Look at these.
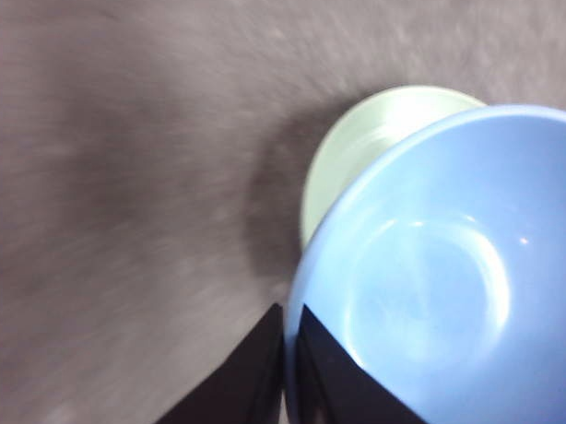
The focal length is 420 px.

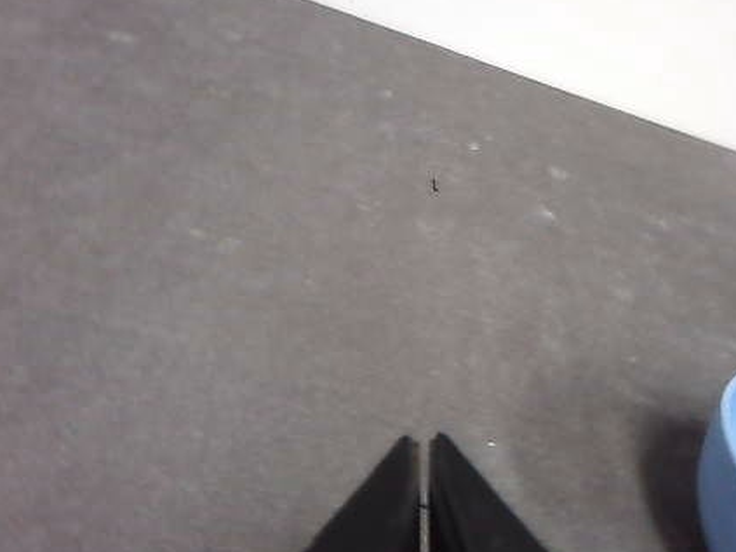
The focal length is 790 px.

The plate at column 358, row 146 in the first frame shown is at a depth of 285 mm.
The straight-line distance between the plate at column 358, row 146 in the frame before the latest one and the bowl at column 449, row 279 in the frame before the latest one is 143 mm.
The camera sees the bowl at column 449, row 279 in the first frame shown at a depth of 162 mm.
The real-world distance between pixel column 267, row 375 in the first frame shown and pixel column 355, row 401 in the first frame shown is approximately 20 mm.
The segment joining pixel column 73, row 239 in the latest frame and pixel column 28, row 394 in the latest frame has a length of 87 mm.
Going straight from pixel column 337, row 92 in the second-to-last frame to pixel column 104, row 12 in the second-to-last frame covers 160 mm.
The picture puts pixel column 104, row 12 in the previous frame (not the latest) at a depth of 265 mm.
